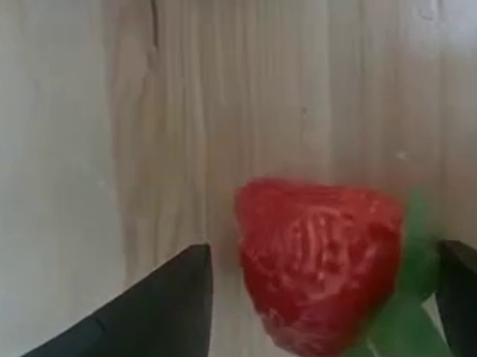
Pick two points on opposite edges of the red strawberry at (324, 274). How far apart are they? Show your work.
Physical span ≈ 2.6 cm
Endpoints: (245, 265), (394, 282)
Apparent span = sqrt((394 - 245)^2 + (282 - 265)^2) = 150 px
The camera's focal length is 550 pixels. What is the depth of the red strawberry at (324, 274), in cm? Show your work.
Depth = focal length * physical span / apparent span = 550 * 2.6 / 150 = 9.5 cm
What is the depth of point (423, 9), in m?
0.102
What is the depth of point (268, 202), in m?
0.101
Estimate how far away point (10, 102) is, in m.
0.112
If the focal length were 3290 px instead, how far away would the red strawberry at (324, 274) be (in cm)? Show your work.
Depth = focal length * physical span / apparent span = 3290 * 2.6 / 150 = 57.0 cm
